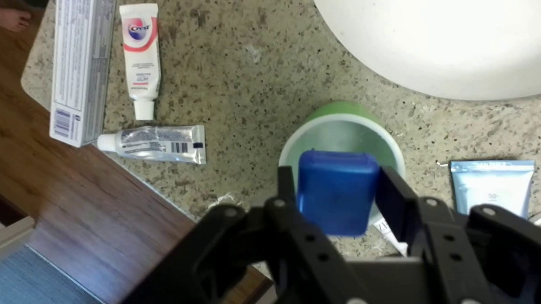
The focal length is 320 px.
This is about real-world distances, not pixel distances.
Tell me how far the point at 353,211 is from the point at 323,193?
18 mm

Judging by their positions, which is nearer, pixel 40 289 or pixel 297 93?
pixel 297 93

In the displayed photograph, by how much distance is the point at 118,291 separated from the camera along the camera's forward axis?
155.4 cm

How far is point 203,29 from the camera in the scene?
10.90 inches

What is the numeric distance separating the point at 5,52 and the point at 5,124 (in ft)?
1.014

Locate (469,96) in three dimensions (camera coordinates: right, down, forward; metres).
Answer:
(0.156, -0.044, 0.252)

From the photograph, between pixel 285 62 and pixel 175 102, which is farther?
pixel 175 102

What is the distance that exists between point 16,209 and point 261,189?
169.7 centimetres

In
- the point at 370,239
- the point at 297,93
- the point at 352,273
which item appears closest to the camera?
the point at 352,273

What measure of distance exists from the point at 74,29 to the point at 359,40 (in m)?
0.233

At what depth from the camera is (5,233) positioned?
4.651 ft

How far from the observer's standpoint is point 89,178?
4.573 feet

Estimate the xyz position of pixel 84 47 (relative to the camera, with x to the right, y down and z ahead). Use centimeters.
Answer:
(-15.6, -8.8, 27.2)

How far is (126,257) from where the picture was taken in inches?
58.47

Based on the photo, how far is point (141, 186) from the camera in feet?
4.471

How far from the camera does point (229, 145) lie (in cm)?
30.0

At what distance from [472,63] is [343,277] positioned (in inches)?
9.34

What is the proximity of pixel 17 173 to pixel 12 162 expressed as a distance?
0.050 meters

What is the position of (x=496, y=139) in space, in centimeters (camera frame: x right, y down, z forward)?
(17.6, -0.9, 24.9)

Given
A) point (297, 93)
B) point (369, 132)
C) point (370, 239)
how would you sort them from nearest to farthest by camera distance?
1. point (369, 132)
2. point (297, 93)
3. point (370, 239)

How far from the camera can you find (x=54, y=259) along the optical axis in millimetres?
1566

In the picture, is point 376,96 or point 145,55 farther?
point 145,55

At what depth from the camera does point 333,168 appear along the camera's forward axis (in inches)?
6.14
